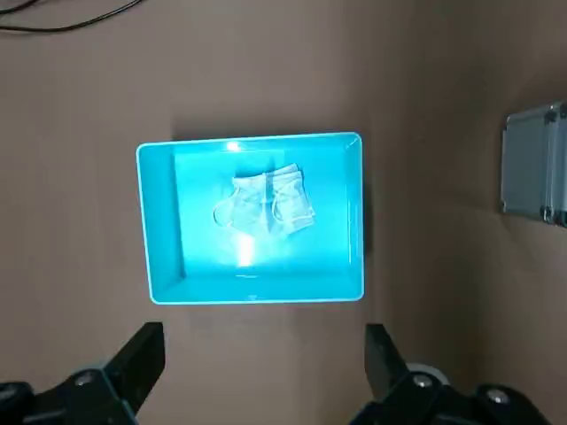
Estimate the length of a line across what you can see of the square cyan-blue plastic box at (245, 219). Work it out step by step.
Actual span ~ 32.1 cm
Edge pixels: (142, 222), (362, 216)
Span in pixels = sqrt((362 - 142)**2 + (222 - 216)**2) = 220 px
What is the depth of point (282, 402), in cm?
62.0
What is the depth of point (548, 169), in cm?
43.3
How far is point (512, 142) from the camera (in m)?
0.51
